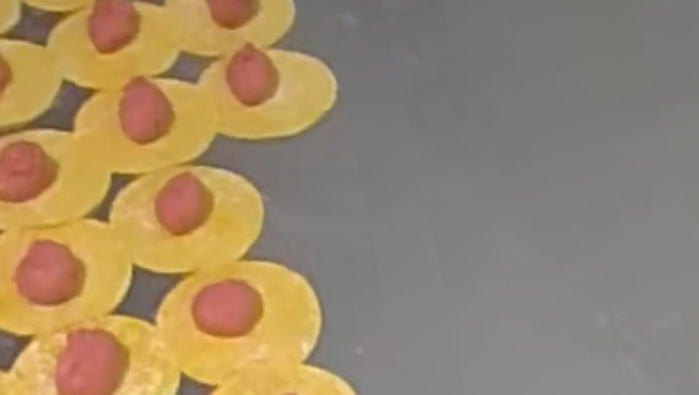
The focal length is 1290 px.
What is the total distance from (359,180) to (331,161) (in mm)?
22

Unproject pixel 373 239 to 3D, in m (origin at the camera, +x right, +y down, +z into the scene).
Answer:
(0.014, 0.024, 0.746)

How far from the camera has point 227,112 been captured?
2.653 ft

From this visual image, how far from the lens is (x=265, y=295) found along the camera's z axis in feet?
2.307

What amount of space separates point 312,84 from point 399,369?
22.0 cm

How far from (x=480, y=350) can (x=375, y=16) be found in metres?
0.284

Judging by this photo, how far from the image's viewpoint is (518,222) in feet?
2.440

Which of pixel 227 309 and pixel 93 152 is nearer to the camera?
pixel 227 309

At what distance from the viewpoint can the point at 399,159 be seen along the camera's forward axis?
0.782 metres

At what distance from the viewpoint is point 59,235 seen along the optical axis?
2.363 ft

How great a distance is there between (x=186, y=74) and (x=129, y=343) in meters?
0.208

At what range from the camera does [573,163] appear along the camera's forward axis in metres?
0.772

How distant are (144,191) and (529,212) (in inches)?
8.87

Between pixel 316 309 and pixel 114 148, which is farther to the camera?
pixel 114 148

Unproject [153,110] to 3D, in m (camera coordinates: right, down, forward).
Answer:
(-0.122, -0.054, 0.799)

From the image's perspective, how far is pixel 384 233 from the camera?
747 mm

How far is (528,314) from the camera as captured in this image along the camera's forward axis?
702mm

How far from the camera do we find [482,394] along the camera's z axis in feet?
2.259

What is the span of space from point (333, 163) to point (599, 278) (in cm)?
17.6

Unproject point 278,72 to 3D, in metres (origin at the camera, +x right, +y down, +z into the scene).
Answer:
(-0.045, -0.080, 0.825)
